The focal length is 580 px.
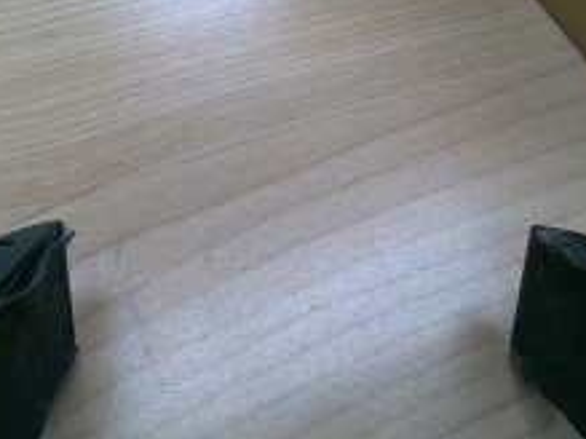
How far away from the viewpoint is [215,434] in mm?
94

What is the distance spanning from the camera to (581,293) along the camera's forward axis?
0.263 feet

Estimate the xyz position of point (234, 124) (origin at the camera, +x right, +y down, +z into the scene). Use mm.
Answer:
(-13, -20, 126)

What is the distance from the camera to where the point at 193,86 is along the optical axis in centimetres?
12.9

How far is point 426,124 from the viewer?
0.13m

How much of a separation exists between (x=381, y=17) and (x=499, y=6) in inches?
1.16

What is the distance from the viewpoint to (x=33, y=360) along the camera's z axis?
0.07 m

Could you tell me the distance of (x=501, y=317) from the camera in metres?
0.11

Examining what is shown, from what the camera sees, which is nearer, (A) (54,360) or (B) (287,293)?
(A) (54,360)

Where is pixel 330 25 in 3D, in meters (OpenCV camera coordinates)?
(0.008, -0.046, 0.142)

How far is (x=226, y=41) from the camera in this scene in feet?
0.45

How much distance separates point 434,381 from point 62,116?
9.2 centimetres

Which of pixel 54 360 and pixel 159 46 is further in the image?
pixel 159 46

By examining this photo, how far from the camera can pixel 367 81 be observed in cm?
13.5

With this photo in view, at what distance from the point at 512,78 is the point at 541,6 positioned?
25 mm

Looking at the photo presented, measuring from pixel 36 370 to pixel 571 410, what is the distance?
7.3cm

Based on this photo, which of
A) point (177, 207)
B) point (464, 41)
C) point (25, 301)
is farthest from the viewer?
point (464, 41)

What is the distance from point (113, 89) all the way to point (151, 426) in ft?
0.24

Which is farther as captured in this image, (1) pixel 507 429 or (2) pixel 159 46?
(2) pixel 159 46

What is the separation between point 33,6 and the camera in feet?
0.45

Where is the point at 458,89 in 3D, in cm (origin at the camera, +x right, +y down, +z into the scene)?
(3.6, -2.9, 13.5)

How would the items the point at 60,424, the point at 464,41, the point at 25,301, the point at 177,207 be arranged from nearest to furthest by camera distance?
the point at 25,301 < the point at 60,424 < the point at 177,207 < the point at 464,41

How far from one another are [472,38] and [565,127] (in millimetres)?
30
